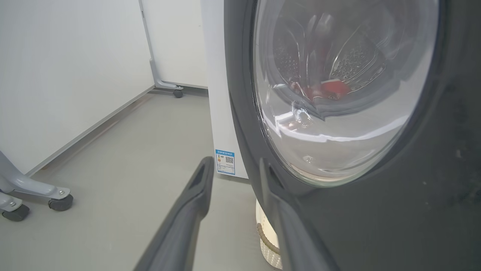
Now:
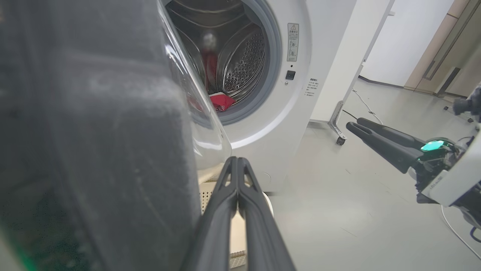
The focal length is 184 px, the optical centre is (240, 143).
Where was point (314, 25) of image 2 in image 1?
out of view
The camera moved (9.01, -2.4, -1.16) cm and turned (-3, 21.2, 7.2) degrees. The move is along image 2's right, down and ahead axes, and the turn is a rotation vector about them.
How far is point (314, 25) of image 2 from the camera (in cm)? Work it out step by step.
Same point in image 1: out of view, so can't triangulate
Depth by eye ≈ 37.1 cm
